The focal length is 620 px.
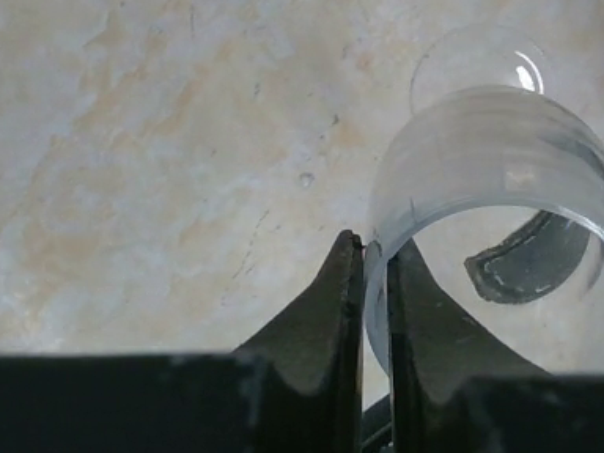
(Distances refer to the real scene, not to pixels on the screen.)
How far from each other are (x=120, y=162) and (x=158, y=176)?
2.3 cm

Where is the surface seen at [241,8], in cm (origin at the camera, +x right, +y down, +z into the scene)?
(-3.7, -13.3, 37.2)

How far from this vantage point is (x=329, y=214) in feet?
1.351

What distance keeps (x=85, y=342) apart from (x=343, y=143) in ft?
0.668

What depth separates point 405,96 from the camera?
1.316 feet

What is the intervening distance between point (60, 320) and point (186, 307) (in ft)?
0.244

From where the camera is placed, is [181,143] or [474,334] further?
[181,143]

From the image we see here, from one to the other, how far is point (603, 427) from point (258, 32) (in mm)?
372

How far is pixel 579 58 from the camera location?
415mm

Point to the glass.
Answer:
(510, 186)

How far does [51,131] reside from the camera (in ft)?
1.224

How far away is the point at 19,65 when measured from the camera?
1.189 feet

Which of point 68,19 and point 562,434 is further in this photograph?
point 68,19

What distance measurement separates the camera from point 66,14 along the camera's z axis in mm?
359

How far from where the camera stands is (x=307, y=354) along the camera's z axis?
82mm

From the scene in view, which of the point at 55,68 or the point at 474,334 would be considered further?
the point at 55,68

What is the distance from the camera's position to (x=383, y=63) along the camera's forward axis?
39.4cm

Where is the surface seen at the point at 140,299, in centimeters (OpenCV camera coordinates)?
(-10.0, 4.5, 40.5)
